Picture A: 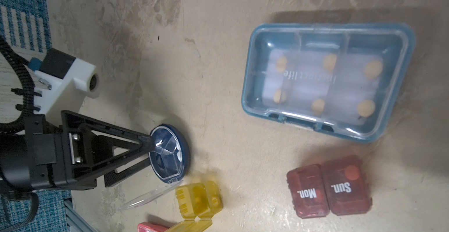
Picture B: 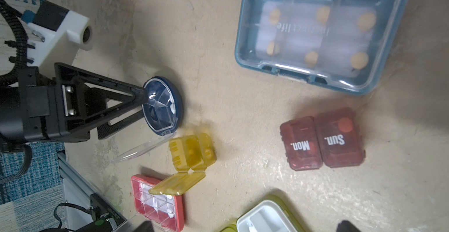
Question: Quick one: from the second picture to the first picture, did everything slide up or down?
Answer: down

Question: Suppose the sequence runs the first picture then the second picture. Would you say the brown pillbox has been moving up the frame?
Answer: yes

